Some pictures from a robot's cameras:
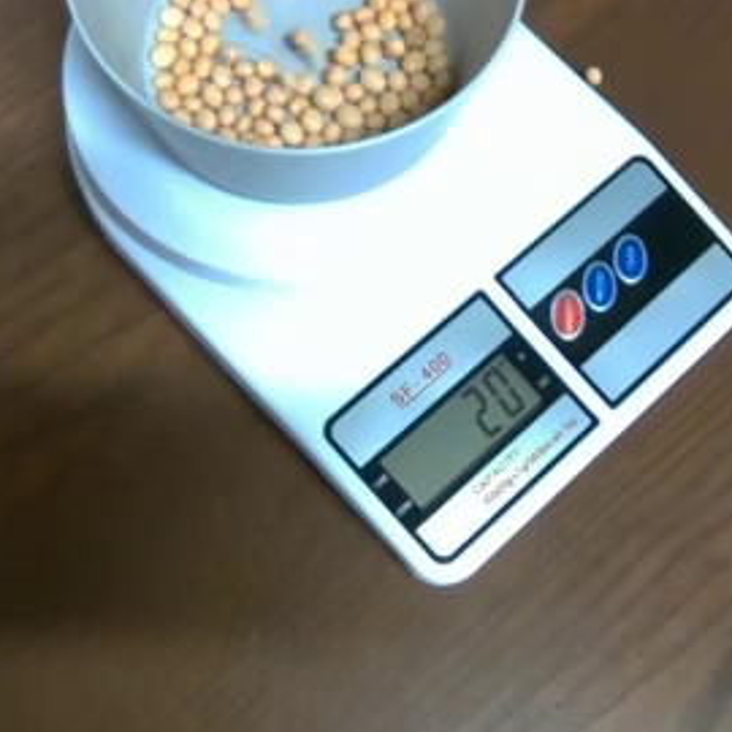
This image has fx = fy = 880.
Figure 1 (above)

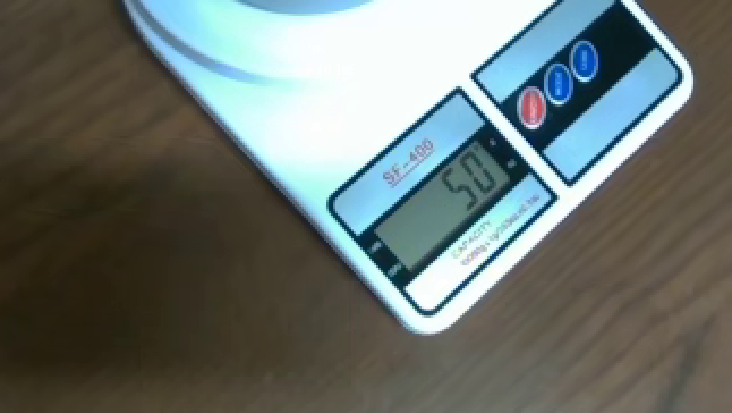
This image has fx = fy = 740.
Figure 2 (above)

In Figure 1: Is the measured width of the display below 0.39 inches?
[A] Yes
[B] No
B
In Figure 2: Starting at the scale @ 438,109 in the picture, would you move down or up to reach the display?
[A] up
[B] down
B
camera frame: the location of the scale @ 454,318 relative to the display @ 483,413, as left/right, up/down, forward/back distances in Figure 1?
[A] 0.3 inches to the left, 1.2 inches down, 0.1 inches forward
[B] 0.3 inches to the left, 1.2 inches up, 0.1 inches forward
B
